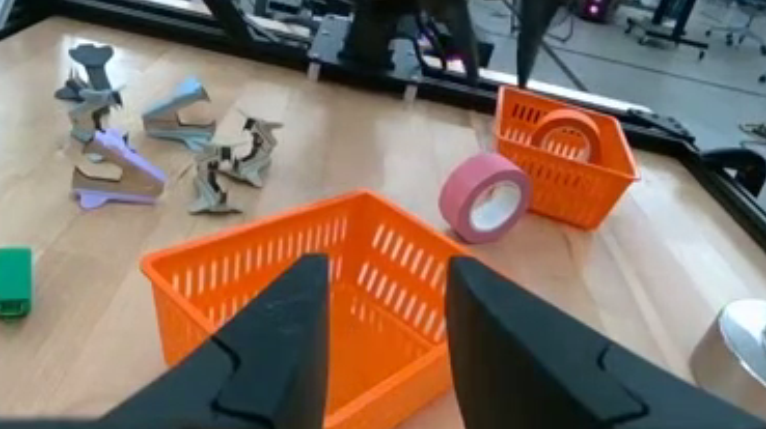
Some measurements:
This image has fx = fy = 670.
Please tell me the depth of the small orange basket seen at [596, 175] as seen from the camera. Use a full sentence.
The estimated depth of the small orange basket seen at [596, 175] from the camera is 512 millimeters.
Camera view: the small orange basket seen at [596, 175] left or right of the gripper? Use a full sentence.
To reach the small orange basket seen at [596, 175], the hand has to go right.
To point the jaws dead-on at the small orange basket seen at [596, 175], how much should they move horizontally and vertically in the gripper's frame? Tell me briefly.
Shift 192 millimeters to the right and 126 millimeters down.
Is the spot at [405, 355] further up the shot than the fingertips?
No.
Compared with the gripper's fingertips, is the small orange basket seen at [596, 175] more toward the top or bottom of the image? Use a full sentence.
The small orange basket seen at [596, 175] is closer to the top edge than the gripper's fingertips.
